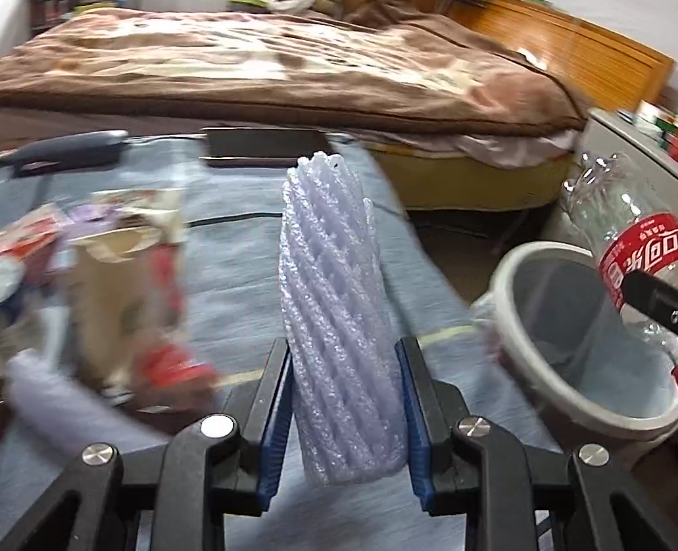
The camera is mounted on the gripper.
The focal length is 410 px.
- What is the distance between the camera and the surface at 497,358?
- Around 31.3 centimetres
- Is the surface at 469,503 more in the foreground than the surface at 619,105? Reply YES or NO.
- YES
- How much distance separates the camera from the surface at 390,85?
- Around 96.6 centimetres
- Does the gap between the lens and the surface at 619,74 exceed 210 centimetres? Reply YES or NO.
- NO
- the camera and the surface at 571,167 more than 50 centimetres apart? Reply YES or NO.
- YES
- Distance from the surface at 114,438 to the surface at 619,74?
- Around 159.1 centimetres
